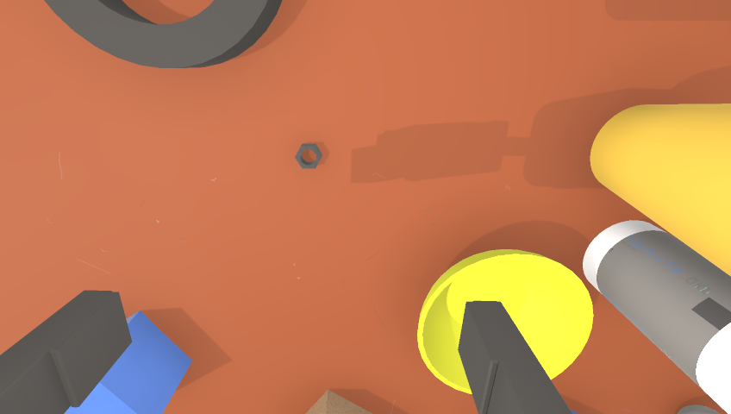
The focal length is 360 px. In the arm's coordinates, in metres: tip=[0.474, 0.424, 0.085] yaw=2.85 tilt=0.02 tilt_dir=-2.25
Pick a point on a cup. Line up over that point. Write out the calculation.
Cup: at (673, 171)
Going straight down, the gripper lands at: (328, 191)
Gap right in the image: about 0.144 m
Gap up in the image: about 0.036 m
Image right, in the arm's axes = (cos(yaw), sin(yaw)) = (cos(2.85), sin(2.85)) = (-0.958, 0.287)
Image up, in the arm's axes = (-sin(yaw), cos(yaw)) = (-0.287, -0.958)
Move = gap right * image right + gap up * image up = 0.144 * (-0.958, 0.287) + 0.036 * (-0.287, -0.958) = (-0.148, 0.007) m
New position = tip + move = (0.474, 0.424) + (-0.148, 0.007) = (0.326, 0.431) m
Distance to move = sqrt((-0.148)^2 + 0.007^2) = 0.148 m
Already lined up (within 0.02 m)? 0.148 >= 0.02, so no
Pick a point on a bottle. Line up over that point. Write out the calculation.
Bottle: at (668, 299)
Going straight down, the gripper lands at: (328, 191)
Gap right in the image: about 0.166 m
Gap up in the image: about -0.027 m
Image right, in the arm's axes = (cos(yaw), sin(yaw)) = (cos(2.85), sin(2.85)) = (-0.958, 0.287)
Image up, in the arm's axes = (-sin(yaw), cos(yaw)) = (-0.287, -0.958)
Move = gap right * image right + gap up * image up = 0.166 * (-0.958, 0.287) + (-0.027) * (-0.287, -0.958) = (-0.151, 0.074) m
New position = tip + move = (0.474, 0.424) + (-0.151, 0.074) = (0.323, 0.498) m
Distance to move = sqrt((-0.151)^2 + 0.074^2) = 0.168 m
Already lined up (within 0.02 m)? 0.168 >= 0.02, so no
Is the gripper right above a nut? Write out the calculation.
Nut: at (304, 163)
Going straight down, the gripper lands at: (328, 191)
Gap right in the image: about -0.013 m
Gap up in the image: about 0.018 m
Image right, in the arm's axes = (cos(yaw), sin(yaw)) = (cos(2.85), sin(2.85)) = (-0.958, 0.287)
Image up, in the arm's axes = (-sin(yaw), cos(yaw)) = (-0.287, -0.958)
Move = gap right * image right + gap up * image up = -0.013 * (-0.958, 0.287) + 0.018 * (-0.287, -0.958) = (0.007, -0.021) m
New position = tip + move = (0.474, 0.424) + (0.007, -0.021) = (0.481, 0.403) m
Distance to move = sqrt(0.007^2 + (-0.021)^2) = 0.022 m
Lined up (within 0.02 m)? 0.022 >= 0.02, so no
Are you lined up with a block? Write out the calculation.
Block: at (139, 374)
Going straight down, the gripper lands at: (328, 191)
Gap right in the image: about -0.112 m
Gap up in the image: about -0.110 m
Image right, in the arm's axes = (cos(yaw), sin(yaw)) = (cos(2.85), sin(2.85)) = (-0.958, 0.287)
Image up, in the arm's axes = (-sin(yaw), cos(yaw)) = (-0.287, -0.958)
Move = gap right * image right + gap up * image up = -0.112 * (-0.958, 0.287) + (-0.110) * (-0.287, -0.958) = (0.139, 0.073) m
New position = tip + move = (0.474, 0.424) + (0.139, 0.073) = (0.613, 0.497) m
Distance to move = sqrt(0.139^2 + 0.073^2) = 0.157 m
Lined up (within 0.02 m)? 0.157 >= 0.02, so no
